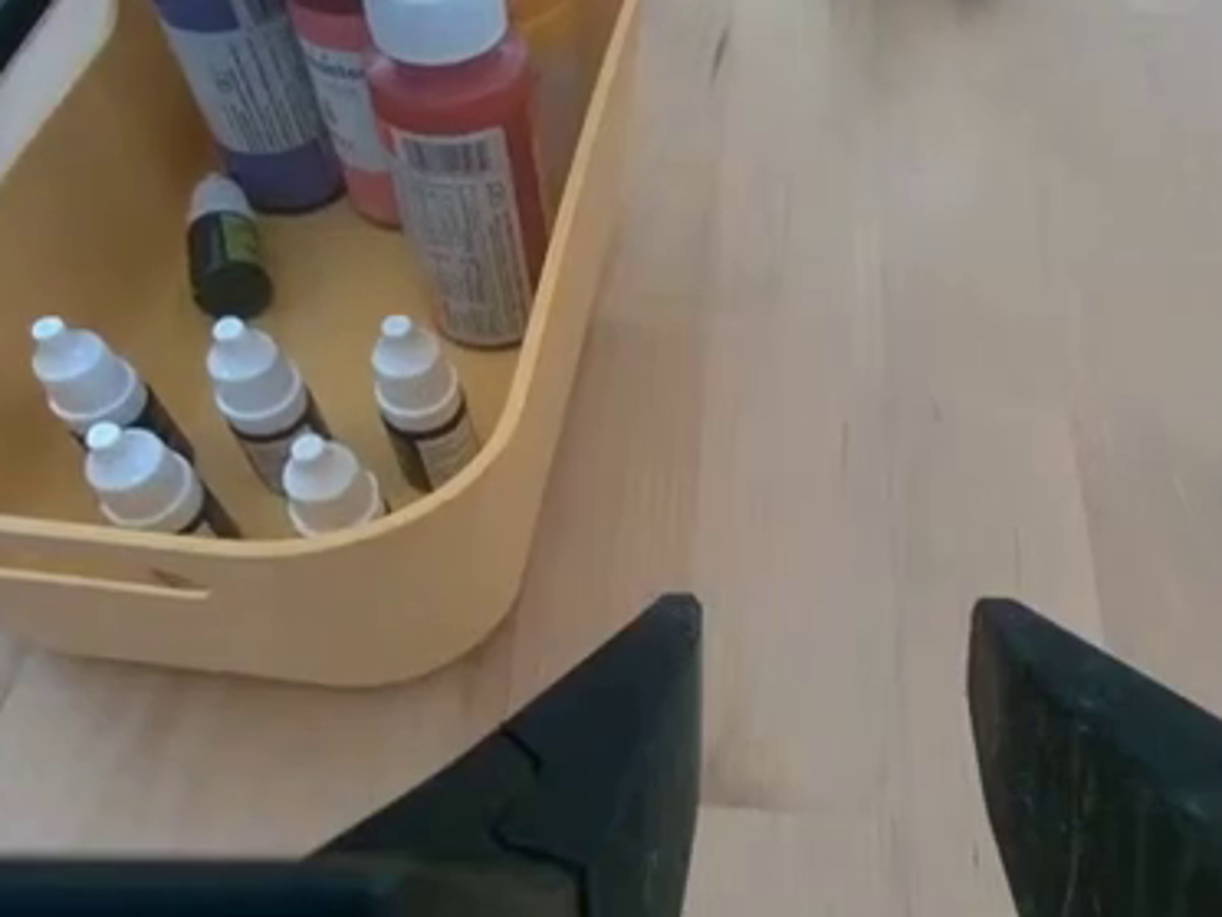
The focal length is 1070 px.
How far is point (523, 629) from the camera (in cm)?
23.1
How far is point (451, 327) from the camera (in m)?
0.268
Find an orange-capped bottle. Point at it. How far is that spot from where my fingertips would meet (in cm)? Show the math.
Where the fingertips would meet: at (853, 667), depth: about 10.9 cm
Orange-capped bottle: at (451, 73), depth: about 21.0 cm
Ahead = object depth - fingertip depth = 21.0 - 10.9 = 10.1 cm
Right of the fingertips: about -6.9 cm
Down from the fingertips: about -10.0 cm
Distance = sqrt(ahead^2 + right^2 + down^2) = sqrt(10.1^2 + (-6.9)^2 + (-10.0)^2) = 15.8 cm
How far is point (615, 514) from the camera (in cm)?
24.8
